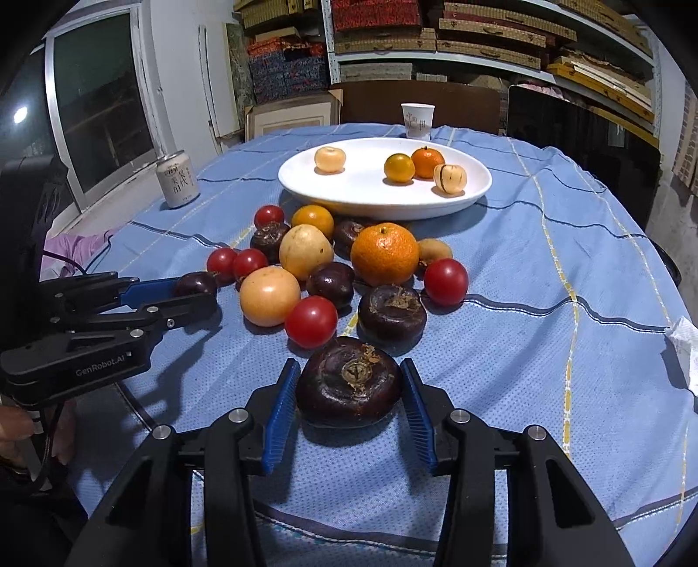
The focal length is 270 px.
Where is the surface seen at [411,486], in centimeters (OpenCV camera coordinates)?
(2.6, 8.2, 9.3)

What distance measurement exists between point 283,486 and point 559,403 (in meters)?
0.15

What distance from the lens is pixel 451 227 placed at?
9.51 inches

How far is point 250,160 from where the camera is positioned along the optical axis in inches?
19.26

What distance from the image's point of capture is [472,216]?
0.26 m

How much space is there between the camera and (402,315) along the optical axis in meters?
0.15

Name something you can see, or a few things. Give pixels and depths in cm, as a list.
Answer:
- flat dark brown chestnut-like fruit (349, 387): 10.6 cm

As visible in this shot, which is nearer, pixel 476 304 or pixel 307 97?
pixel 476 304

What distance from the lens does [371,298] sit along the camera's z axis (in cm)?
15.5

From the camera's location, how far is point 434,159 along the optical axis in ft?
0.95

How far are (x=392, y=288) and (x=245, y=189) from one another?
0.32 meters

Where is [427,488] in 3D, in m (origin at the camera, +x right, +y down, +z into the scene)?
(0.033, 0.083, 0.091)

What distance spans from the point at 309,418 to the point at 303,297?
9.9 centimetres

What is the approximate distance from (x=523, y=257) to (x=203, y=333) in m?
0.27

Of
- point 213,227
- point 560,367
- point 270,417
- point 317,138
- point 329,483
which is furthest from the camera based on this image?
point 317,138

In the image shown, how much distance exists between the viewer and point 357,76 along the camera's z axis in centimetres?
109.8

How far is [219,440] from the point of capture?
0.203ft

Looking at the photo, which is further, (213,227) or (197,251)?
(213,227)
